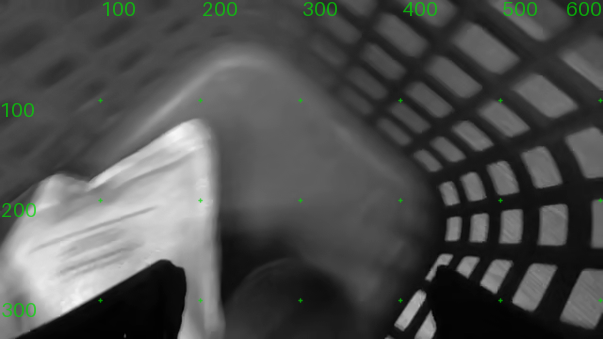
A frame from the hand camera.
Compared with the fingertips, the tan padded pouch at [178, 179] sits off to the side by 2.9 inches left.
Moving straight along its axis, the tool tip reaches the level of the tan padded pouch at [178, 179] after 3.7 inches.
